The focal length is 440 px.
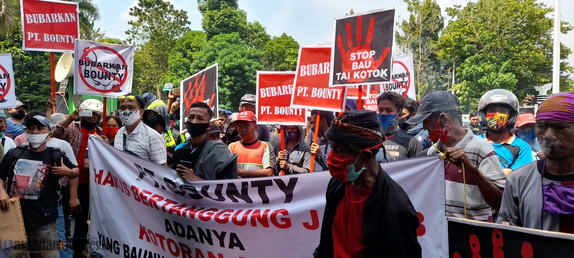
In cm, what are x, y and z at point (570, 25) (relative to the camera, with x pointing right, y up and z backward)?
(1870, 680, -2906)

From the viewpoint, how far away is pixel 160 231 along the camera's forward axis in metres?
4.36

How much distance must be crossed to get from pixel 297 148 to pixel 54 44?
4.64 meters

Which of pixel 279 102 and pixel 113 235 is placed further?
pixel 279 102

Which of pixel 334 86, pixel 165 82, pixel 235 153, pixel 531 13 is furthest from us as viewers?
pixel 165 82

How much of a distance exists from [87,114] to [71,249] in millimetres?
1931

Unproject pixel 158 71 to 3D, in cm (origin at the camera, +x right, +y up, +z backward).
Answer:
(-1243, 553, -4256)

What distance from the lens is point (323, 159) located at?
536cm

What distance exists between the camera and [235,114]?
605 centimetres

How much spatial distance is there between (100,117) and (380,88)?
16.7 feet

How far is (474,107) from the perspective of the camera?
28.1m

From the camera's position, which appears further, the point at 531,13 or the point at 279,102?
the point at 531,13

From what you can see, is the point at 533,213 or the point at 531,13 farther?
the point at 531,13

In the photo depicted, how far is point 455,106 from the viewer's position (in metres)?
3.44

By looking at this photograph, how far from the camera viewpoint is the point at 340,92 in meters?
6.06

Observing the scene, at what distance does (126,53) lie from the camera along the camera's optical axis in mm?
6344

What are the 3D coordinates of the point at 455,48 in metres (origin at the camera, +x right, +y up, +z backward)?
(12.00, 5.72, -31.50)

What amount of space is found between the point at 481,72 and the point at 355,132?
30247 mm

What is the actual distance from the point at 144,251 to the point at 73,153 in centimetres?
162

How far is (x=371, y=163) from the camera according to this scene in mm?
2473

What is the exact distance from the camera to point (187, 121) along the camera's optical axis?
441 cm

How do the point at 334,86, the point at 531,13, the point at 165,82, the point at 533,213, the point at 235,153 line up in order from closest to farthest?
the point at 533,213
the point at 235,153
the point at 334,86
the point at 531,13
the point at 165,82

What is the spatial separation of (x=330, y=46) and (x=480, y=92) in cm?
2696
